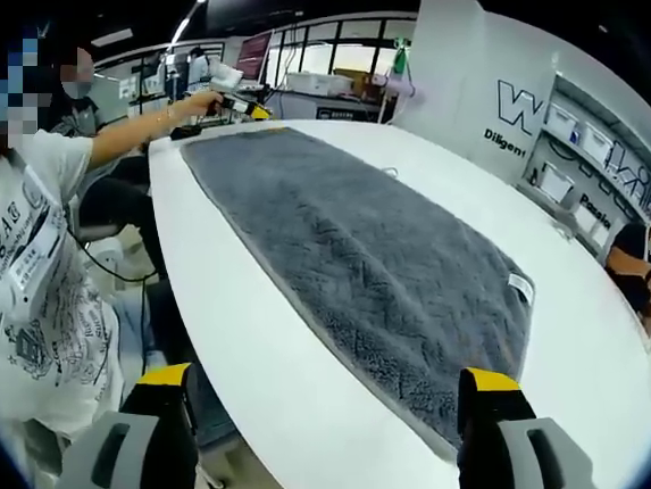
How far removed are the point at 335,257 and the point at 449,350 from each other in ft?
0.470

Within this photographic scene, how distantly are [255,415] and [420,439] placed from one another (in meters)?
0.117

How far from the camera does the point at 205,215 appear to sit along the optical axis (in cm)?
28.3

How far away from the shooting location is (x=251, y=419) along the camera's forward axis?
12.1cm

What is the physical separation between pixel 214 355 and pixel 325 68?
4.945 metres

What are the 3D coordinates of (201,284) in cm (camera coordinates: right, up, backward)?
(-11.6, -3.6, -20.0)

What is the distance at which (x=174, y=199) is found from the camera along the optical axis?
0.998 feet

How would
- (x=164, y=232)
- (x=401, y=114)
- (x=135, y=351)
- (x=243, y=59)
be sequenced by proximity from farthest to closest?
(x=401, y=114) > (x=243, y=59) > (x=135, y=351) > (x=164, y=232)

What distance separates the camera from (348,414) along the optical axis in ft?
0.436

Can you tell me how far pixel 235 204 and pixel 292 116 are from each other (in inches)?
94.11

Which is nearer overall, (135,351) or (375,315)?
(375,315)

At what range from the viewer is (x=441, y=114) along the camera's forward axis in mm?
2145

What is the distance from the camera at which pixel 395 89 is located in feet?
6.433

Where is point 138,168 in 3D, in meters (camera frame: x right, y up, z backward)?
(-0.785, 0.329, -0.743)

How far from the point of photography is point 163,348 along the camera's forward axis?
333mm

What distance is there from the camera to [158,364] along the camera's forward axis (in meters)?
0.297

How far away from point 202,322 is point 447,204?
0.457m

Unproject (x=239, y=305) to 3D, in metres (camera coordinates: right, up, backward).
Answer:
(-0.074, -0.051, -0.191)

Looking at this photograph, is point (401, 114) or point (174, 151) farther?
point (401, 114)

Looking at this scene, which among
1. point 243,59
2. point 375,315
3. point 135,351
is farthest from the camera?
point 243,59

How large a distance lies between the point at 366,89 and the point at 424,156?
7.375 ft

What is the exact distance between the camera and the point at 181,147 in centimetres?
48.6

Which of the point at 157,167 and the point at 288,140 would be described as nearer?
the point at 157,167
